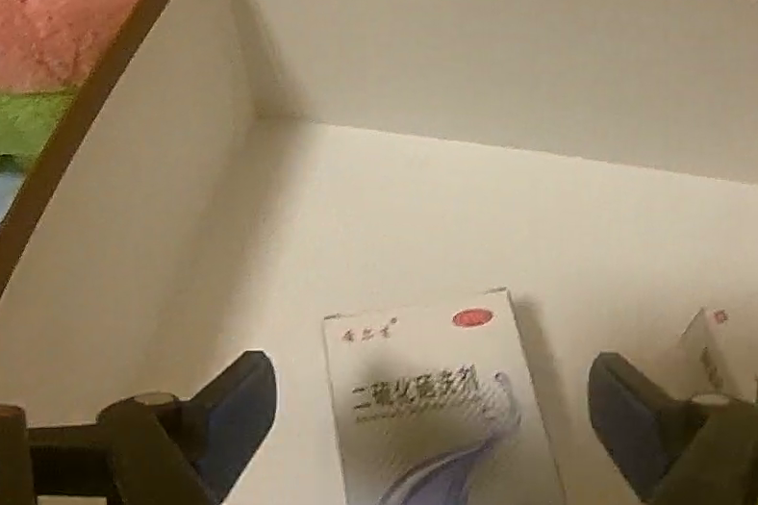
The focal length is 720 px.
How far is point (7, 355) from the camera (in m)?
0.16
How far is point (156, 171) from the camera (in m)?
0.24
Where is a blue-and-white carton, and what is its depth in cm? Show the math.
Position in the image: (449, 429)
Edges: (338, 451), (543, 419)
Apparent span = √((543 − 338)² + (451 − 419)²) = 207 px
Actual span ≈ 6.3 cm
Distance from the camera = focal length × actual span ÷ apparent span = 720 × 6.3 ÷ 207 = 21.9 cm
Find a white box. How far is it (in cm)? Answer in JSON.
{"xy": [646, 44], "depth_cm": 26.4}
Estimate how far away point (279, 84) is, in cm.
31.8
